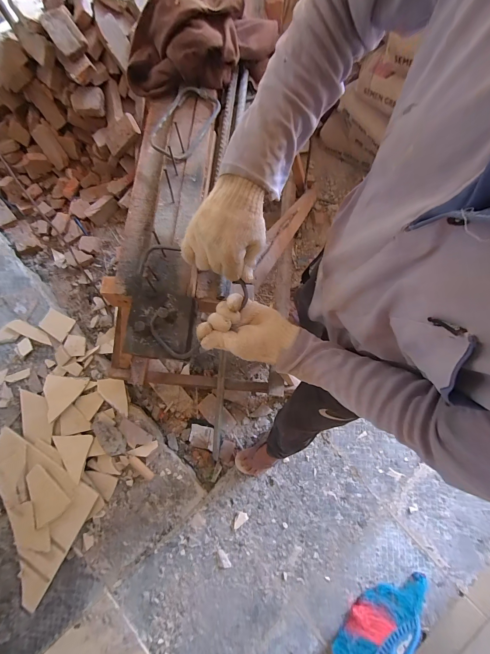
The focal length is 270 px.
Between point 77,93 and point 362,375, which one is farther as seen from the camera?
point 77,93

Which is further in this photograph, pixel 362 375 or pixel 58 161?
pixel 58 161

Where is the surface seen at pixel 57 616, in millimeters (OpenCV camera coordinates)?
(-710, 1096, 1017)

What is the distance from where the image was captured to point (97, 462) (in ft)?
3.53

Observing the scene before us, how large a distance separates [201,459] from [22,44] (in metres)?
1.88

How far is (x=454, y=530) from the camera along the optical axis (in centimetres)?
103.0

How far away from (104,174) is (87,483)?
4.951 ft

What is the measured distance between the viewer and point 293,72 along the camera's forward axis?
0.950 feet

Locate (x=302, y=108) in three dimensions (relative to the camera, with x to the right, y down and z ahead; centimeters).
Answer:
(6.6, -25.0, 30.8)

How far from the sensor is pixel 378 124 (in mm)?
1108

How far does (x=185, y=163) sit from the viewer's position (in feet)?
1.58

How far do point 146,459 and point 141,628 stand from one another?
0.58 metres

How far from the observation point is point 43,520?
1018 millimetres

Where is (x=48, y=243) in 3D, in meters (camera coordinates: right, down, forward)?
(-0.985, -0.419, 1.349)

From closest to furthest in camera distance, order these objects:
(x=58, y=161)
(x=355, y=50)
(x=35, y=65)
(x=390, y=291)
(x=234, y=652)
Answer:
(x=390, y=291)
(x=355, y=50)
(x=234, y=652)
(x=35, y=65)
(x=58, y=161)

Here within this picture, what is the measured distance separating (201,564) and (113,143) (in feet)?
5.88

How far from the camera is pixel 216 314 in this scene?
0.39 m

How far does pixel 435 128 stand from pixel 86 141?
180.1 cm

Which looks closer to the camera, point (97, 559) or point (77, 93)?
point (97, 559)

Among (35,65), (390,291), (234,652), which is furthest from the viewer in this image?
(35,65)

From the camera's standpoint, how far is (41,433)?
1085mm

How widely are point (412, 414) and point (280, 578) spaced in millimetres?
1096

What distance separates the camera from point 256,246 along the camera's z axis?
369mm
